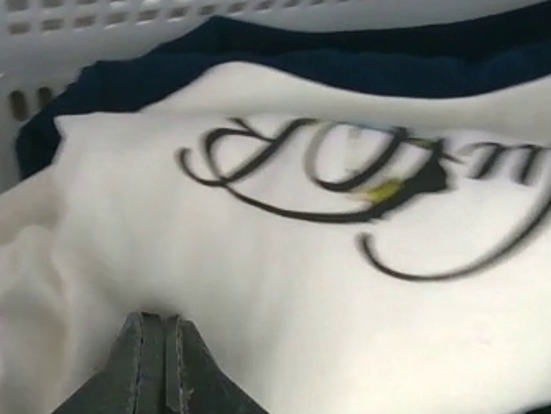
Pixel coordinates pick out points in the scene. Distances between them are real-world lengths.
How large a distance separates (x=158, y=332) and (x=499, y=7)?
0.697 feet

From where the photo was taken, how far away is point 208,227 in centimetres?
13.8

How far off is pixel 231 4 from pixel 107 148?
9.7 cm

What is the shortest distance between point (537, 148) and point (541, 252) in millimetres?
26

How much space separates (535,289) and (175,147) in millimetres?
89

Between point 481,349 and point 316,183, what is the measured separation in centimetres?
5.6

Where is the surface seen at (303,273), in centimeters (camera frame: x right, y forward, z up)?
(0.6, 14.1, -1.4)

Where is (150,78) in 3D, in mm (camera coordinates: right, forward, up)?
(-38, 197, 39)

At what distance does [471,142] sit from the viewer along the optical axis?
162mm

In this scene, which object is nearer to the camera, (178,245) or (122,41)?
(178,245)

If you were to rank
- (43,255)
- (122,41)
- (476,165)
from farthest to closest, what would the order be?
1. (122,41)
2. (476,165)
3. (43,255)

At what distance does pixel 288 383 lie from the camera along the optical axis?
14.2 centimetres

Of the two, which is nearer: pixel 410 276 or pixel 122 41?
pixel 410 276

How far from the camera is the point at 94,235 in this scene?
13.4cm

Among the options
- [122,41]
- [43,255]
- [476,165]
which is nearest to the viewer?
[43,255]

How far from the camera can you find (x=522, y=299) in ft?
0.514

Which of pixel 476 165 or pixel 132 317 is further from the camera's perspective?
pixel 476 165

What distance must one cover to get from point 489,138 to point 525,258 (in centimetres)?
3.0

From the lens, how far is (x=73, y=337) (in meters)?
0.128

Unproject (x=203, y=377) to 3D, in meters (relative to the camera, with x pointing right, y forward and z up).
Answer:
(-0.012, 0.101, -0.027)

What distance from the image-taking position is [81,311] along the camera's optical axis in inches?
5.16

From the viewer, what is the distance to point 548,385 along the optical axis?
0.172 m

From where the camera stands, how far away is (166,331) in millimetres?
131
